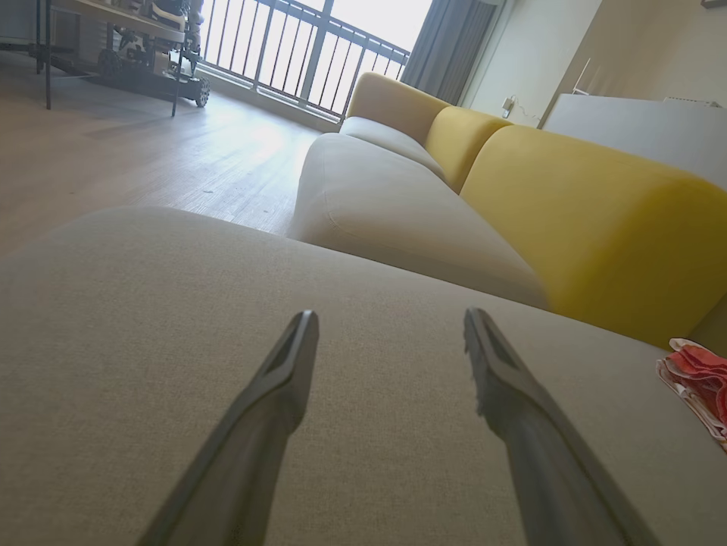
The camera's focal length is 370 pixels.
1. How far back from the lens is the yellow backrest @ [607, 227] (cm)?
78.3cm
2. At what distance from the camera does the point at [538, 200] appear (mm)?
1089mm
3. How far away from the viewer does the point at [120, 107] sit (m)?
2.100m
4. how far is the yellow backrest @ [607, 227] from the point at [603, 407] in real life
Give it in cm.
56.3cm
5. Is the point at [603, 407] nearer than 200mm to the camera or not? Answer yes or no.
no
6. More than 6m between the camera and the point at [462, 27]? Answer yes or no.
no
